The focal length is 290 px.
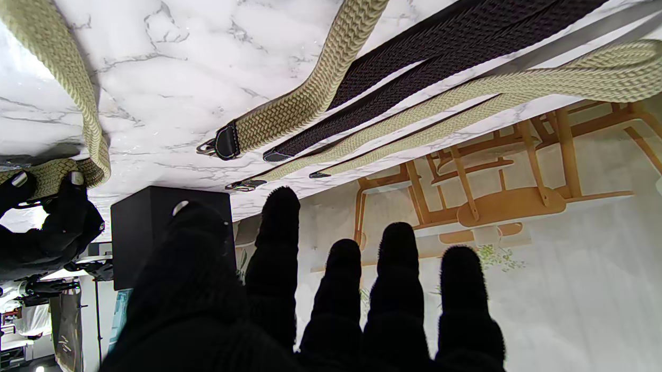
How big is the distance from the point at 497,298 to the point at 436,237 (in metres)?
0.152

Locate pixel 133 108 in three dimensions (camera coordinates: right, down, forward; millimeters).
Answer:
(-159, -63, 232)

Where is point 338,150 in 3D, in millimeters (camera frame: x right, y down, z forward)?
(10, -46, 381)

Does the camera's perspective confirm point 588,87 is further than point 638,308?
No

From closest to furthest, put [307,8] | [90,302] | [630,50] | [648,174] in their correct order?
1. [307,8]
2. [630,50]
3. [648,174]
4. [90,302]

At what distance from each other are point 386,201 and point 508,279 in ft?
0.931

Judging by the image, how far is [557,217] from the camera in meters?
0.520

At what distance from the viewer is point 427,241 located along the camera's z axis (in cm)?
62.1

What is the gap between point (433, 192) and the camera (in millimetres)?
639

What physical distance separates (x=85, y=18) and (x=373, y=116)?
0.751ft

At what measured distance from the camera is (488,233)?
56.7 centimetres

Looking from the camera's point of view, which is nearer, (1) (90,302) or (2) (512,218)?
(2) (512,218)

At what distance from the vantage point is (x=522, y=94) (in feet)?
1.024

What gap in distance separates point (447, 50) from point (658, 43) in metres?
0.159

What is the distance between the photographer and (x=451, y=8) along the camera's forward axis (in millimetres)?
186

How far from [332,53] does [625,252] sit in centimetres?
57.6

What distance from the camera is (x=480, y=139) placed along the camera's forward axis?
0.607 metres

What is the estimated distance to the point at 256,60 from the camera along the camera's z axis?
8.00 inches

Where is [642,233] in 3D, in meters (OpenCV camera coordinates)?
(0.497, 0.075, 0.462)

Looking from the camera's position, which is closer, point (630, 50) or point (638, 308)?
point (630, 50)

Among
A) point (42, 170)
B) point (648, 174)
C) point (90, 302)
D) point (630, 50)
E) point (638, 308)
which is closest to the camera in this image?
point (630, 50)

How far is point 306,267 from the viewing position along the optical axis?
2.536 ft

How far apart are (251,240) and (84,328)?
2982mm
